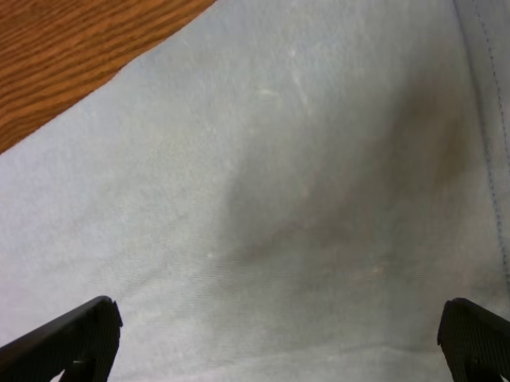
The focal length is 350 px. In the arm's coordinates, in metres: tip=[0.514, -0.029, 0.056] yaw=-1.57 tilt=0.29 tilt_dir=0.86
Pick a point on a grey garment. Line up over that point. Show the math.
Grey garment: pixel (302, 181)
Where the gripper would land: (309, 238)
Error right in the picture: about -0.004 m
Error up in the picture: about 0.025 m
Picture right, in the arm's axes = (cos(yaw), sin(yaw)) = (cos(-1.57), sin(-1.57)) = (0.001, -1.000)
Picture up, in the arm's axes = (-sin(yaw), cos(yaw)) = (1.000, 0.001)
Move = error right * picture right + error up * picture up = -0.004 * (0.001, -1.000) + 0.025 * (1.000, 0.001) = (0.025, 0.004) m
New position = tip + move = (0.514, -0.029) + (0.025, 0.004) = (0.539, -0.025) m
Length of the move = sqrt(0.025^2 + 0.004^2) = 0.025 m
Lined up already (within 0.02 m)? 0.025 >= 0.02, so no
